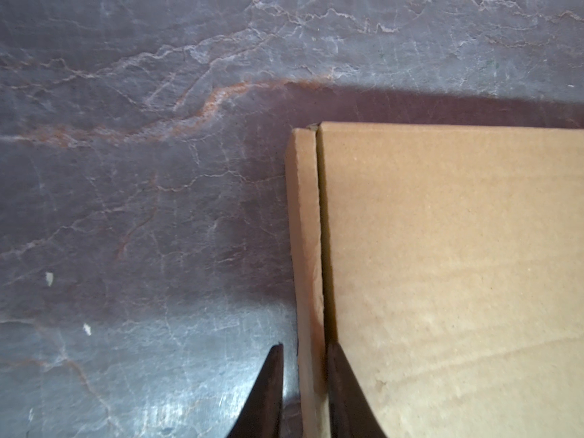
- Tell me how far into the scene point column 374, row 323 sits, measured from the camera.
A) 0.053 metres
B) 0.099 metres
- B)
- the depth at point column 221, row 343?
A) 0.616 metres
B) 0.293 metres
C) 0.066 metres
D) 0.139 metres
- D)
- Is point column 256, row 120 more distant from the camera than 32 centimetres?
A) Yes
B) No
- B)
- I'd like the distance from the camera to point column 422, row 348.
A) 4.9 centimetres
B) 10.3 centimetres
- B)
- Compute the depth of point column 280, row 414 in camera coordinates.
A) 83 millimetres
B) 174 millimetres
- A)
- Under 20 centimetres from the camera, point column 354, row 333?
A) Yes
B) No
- A)
